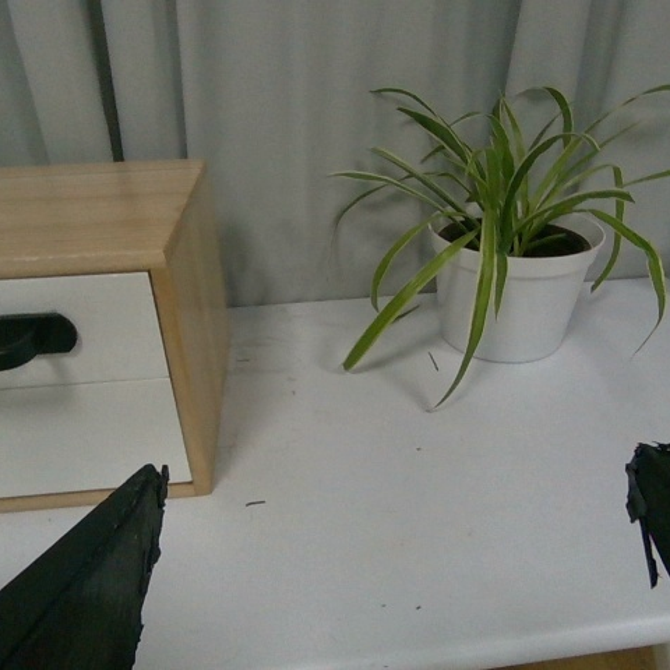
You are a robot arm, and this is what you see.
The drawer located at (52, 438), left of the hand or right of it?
left

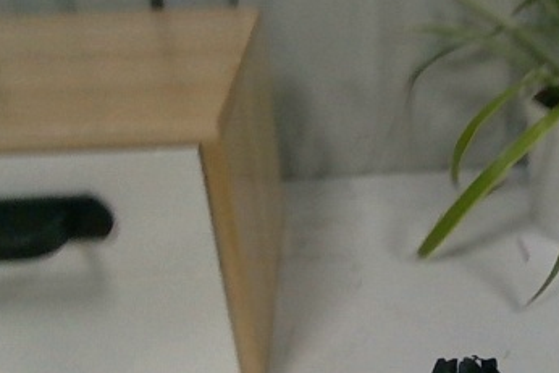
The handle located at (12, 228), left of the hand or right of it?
left

